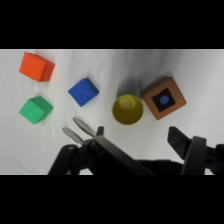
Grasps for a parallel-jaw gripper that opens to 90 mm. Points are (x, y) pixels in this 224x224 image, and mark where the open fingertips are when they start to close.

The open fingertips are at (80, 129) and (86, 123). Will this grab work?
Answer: Yes

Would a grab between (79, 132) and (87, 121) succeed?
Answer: Yes

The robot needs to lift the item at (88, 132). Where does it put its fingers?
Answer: [[77, 129], [88, 122]]

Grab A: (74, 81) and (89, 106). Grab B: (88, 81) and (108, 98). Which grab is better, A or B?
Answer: A

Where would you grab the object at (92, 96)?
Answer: [[78, 78], [93, 103]]

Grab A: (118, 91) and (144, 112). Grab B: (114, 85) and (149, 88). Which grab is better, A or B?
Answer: A

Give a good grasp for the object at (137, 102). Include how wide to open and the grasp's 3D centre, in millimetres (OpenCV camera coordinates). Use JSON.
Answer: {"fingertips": [[110, 111], [143, 104]], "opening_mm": 90, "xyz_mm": [39, -15, 323]}

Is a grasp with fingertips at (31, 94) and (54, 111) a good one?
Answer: Yes

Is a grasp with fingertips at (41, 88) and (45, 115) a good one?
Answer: No

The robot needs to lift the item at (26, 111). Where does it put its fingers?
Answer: [[32, 96], [46, 119]]

